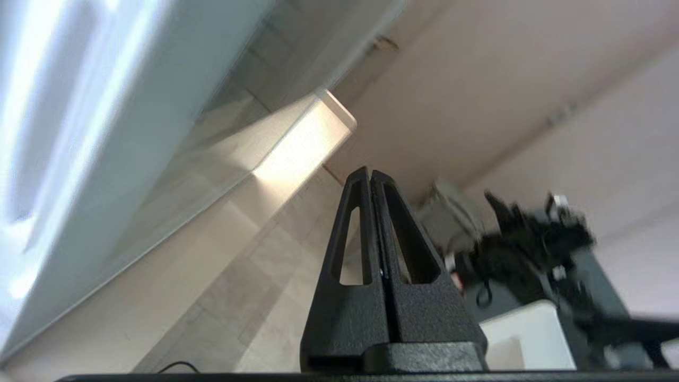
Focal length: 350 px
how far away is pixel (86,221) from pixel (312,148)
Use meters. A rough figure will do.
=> 0.6 metres
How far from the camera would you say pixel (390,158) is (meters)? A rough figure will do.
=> 2.1 metres
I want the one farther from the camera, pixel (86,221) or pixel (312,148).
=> Pixel (312,148)
